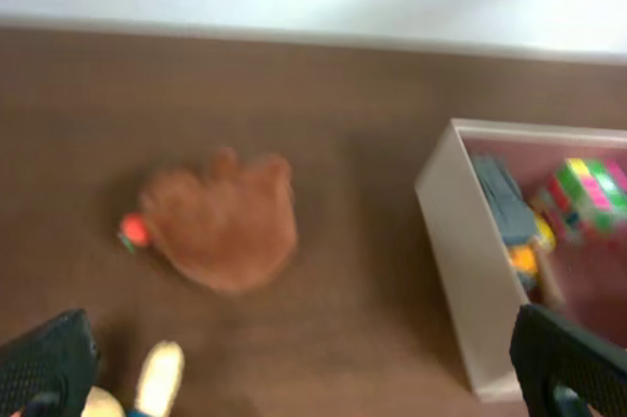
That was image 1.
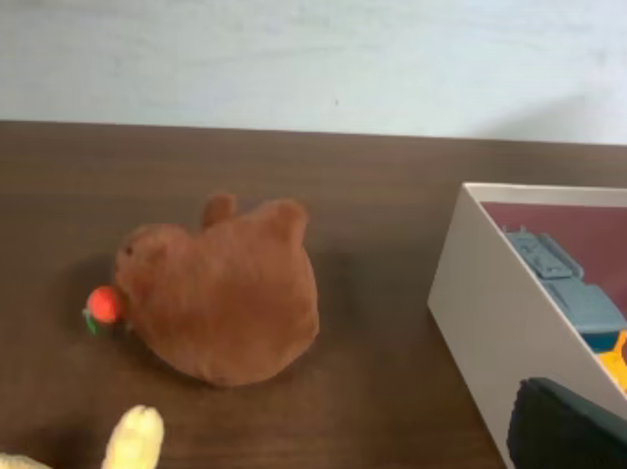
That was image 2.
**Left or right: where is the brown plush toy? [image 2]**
Left.

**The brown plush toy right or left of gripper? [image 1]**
Left.

